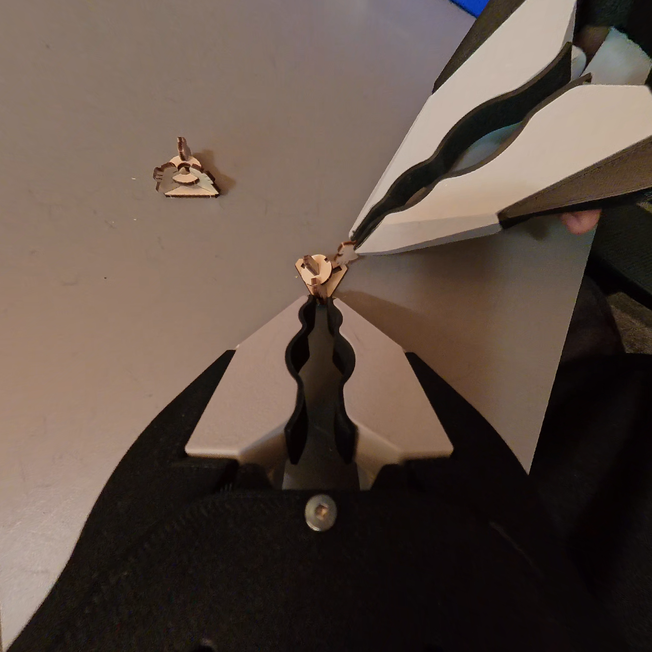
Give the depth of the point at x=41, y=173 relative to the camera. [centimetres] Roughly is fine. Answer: Somewhere near 14cm.
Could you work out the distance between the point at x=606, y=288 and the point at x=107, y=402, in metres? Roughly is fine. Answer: Straight line: 0.46m.
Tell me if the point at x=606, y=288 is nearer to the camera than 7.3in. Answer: no
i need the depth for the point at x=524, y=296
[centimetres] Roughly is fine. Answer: That's 18cm.
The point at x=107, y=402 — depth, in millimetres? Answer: It's about 126mm away.
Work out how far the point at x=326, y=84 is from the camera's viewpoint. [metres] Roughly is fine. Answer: It's roughly 0.19m from the lens.
